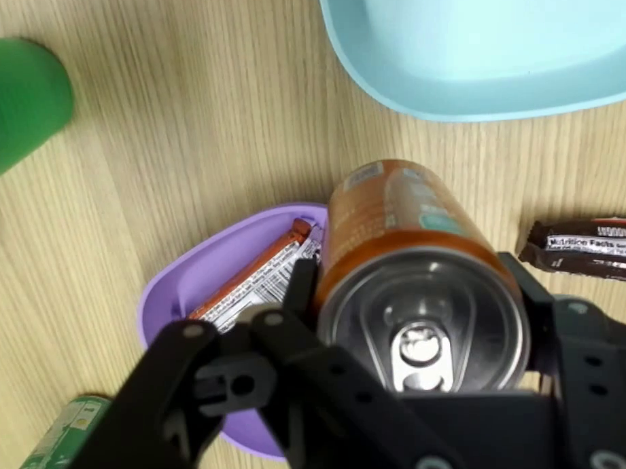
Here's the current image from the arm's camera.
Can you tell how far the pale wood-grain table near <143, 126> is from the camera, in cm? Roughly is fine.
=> Somewhere near 29 centimetres.
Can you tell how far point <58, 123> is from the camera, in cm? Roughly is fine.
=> Somewhere near 28 centimetres.
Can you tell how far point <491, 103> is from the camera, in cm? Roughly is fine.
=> Somewhere near 25 centimetres.
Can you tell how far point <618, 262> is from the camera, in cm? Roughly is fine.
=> Somewhere near 27 centimetres.
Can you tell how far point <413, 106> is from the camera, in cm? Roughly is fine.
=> Somewhere near 25 centimetres.
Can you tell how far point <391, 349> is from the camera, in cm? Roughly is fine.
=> Somewhere near 13 centimetres.
